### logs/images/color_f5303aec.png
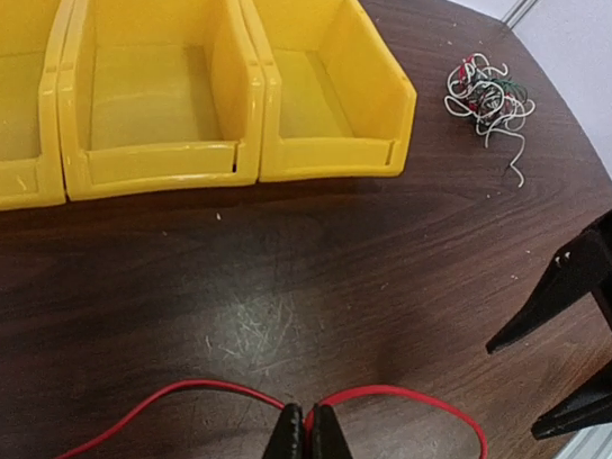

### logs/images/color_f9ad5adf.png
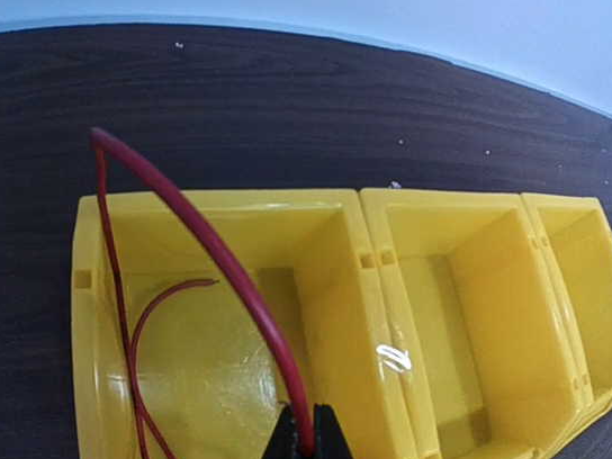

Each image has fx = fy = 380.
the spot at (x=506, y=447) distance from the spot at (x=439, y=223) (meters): 0.16
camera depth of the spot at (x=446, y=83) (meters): 0.38
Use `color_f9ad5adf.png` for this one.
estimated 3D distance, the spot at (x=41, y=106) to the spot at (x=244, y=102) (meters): 0.16
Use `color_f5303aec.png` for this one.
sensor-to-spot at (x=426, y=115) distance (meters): 0.39
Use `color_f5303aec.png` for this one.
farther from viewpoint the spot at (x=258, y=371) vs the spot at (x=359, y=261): spot at (x=359, y=261)
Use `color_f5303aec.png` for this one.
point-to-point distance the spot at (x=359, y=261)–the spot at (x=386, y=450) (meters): 0.14
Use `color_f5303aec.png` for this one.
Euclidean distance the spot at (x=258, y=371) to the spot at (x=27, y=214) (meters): 0.18
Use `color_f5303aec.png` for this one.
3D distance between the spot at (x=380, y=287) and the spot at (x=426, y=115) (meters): 0.22
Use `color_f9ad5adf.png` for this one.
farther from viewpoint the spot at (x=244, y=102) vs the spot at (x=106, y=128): spot at (x=244, y=102)
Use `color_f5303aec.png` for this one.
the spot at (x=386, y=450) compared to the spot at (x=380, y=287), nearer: spot at (x=386, y=450)
